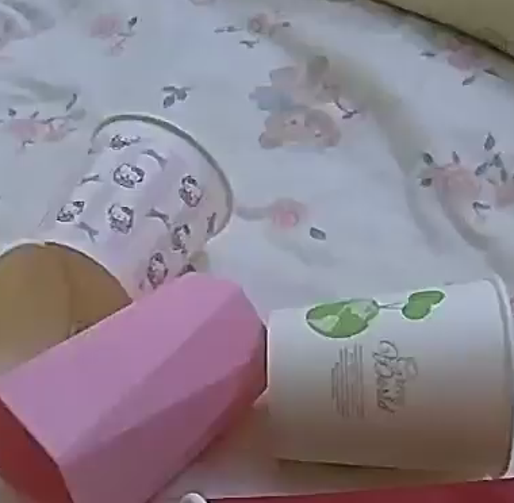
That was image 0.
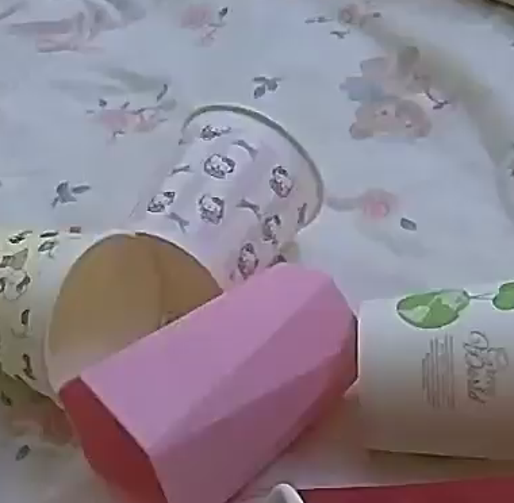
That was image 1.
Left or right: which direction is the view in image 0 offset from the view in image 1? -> right
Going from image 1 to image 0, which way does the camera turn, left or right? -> right
